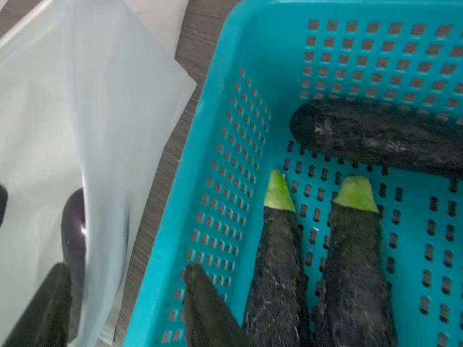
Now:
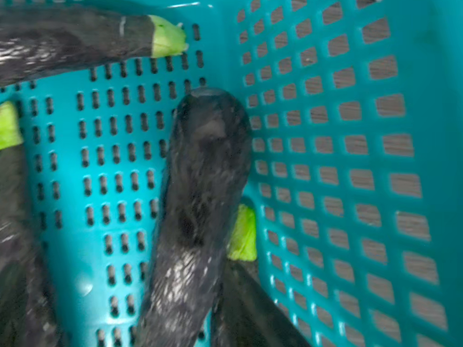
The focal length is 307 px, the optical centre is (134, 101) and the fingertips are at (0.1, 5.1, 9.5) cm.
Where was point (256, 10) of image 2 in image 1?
out of view
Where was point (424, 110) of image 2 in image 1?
out of view
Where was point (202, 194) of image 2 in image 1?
out of view
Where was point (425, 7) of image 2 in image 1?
out of view
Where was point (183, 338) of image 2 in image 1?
out of view
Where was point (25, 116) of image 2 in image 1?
[373, 193]
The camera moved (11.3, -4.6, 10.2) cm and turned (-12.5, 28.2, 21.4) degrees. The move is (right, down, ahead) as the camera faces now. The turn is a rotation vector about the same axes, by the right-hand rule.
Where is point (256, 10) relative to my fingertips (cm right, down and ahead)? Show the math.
Same point in image 1: out of view, so can't triangulate
Depth by eye: about 14.6 cm
Right of the camera: about 5.9 cm
Down from the camera: about -4.1 cm
From the fingertips = (right, down, depth) - fingertips = (5.9, -4.1, 14.6) - (0.1, 5.1, 9.5) = (5.8, -9.2, 5.1) cm
Between the fingers? no
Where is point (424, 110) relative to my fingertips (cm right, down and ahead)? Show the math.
Same point in image 1: out of view, so can't triangulate
Depth by eye: about 7.9 cm
Right of the camera = (x - centre x) * depth / focal length = (424 - 134) * 7.9 / 307 = 7.5 cm
Down from the camera = (y - centre y) * depth / focal length = (110 - 101) * 7.9 / 307 = 0.2 cm
From the fingertips = (right, down, depth) - fingertips = (7.5, 0.2, 7.9) - (0.1, 5.1, 9.5) = (7.4, -4.9, -1.6) cm
Between the fingers? no
